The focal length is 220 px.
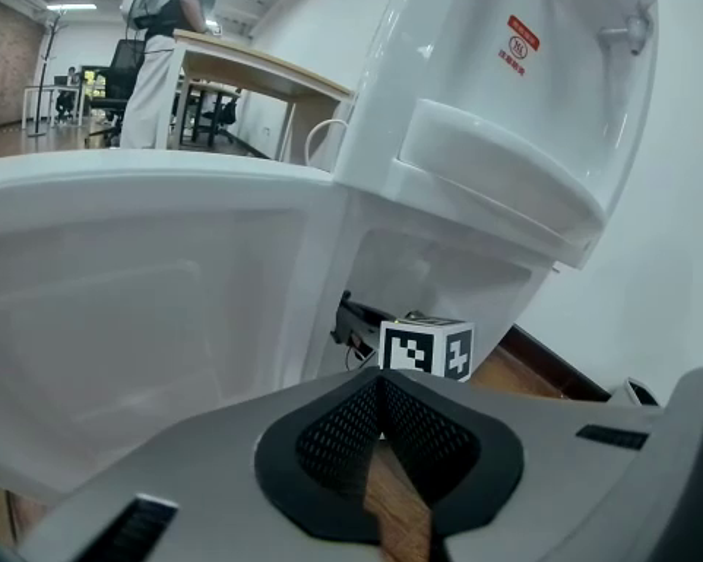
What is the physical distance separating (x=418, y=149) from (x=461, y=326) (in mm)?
172

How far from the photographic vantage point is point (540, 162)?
77mm

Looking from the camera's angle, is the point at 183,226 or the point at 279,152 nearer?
the point at 183,226

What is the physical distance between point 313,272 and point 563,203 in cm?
17.1

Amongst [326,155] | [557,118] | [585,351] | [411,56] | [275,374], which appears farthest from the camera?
[326,155]

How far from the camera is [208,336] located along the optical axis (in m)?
0.146

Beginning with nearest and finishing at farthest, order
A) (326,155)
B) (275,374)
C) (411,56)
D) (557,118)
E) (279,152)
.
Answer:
(411,56) → (557,118) → (275,374) → (326,155) → (279,152)

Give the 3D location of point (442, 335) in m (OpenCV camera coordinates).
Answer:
(0.080, 0.050, 0.185)

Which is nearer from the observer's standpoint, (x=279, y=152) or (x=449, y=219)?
(x=449, y=219)

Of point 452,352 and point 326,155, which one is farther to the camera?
point 326,155

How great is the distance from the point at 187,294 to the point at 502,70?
247 mm

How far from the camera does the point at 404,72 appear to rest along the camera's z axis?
0.076m

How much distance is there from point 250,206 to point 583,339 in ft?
2.856

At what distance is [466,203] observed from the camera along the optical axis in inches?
4.43

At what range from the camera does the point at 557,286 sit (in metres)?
0.511

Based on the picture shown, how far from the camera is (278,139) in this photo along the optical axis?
68.03 inches

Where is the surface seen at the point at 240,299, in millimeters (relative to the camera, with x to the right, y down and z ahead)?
(-72, 13, 139)

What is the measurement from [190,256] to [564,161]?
286 millimetres

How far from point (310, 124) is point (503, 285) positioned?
1.672m

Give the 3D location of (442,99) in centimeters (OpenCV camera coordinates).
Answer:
(5.2, -11.0, 10.0)

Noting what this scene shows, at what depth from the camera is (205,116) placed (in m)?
2.350

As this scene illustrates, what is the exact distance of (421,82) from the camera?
0.259 ft

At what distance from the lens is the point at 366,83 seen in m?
0.081
